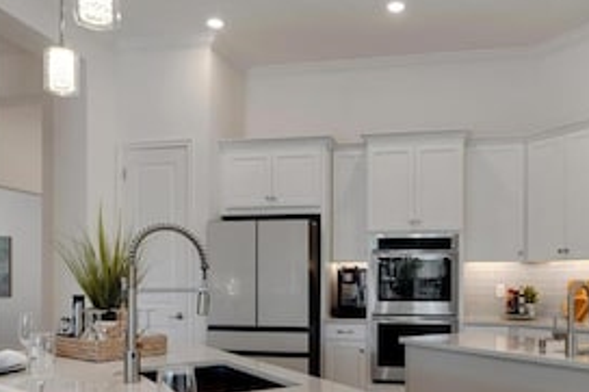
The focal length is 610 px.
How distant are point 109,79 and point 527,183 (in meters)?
3.56

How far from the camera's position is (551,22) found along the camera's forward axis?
188 inches

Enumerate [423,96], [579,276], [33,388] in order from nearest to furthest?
1. [33,388]
2. [579,276]
3. [423,96]

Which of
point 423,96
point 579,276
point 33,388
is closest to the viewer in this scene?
point 33,388

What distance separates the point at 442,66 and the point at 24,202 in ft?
14.0

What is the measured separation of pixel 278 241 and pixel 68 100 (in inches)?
82.5

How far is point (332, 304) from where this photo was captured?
5.10m

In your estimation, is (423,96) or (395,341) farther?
(423,96)

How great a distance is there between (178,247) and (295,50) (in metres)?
2.01

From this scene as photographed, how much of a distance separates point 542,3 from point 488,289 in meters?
2.27

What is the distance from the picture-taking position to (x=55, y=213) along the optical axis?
5290 millimetres

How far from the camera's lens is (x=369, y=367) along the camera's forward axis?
4.71 meters

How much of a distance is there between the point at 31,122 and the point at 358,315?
4029mm

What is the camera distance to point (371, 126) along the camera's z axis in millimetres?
5683

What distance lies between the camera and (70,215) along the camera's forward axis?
519 cm

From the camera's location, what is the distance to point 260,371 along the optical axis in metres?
2.15

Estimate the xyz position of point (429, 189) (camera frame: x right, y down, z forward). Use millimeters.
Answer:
(1125, -37, 4907)

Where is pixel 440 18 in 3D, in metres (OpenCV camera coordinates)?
(1.16, -1.35, 4.81)

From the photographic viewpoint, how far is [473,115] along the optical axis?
542cm

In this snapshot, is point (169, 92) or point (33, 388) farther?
point (169, 92)

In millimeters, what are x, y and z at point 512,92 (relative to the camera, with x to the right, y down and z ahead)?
(1934, -893, 5304)

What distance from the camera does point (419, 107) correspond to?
559 cm
